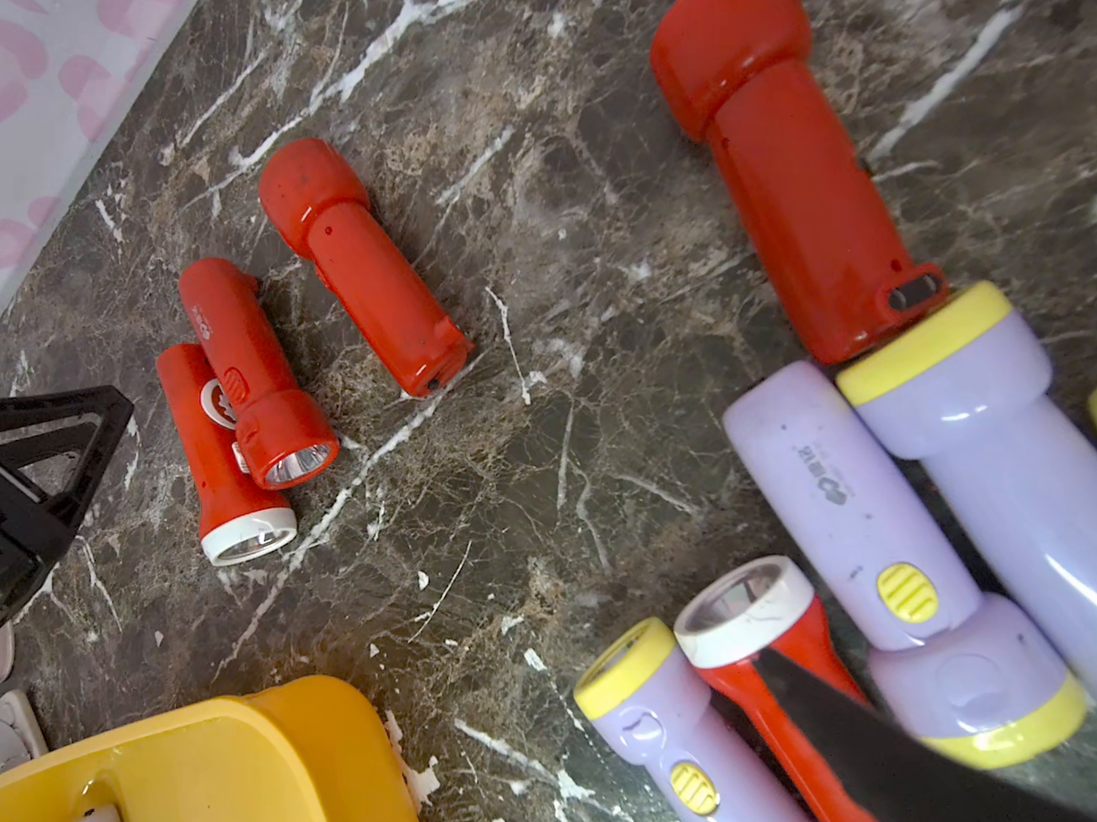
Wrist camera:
how wide would u say the plain red flashlight at pixel (316, 201) is
Answer in m. 0.03 metres.
Give me a length estimate for the plain red flashlight at pixel (316, 201). Answer in m. 0.13 metres.
Tell me the distance from the viewpoint to the plain red flashlight at pixel (316, 201). Answer in m. 0.26 metres.
For this photo, is the yellow tray at pixel (259, 793) or the emblem-marked red flashlight at pixel (282, 432) closer to the camera? The emblem-marked red flashlight.
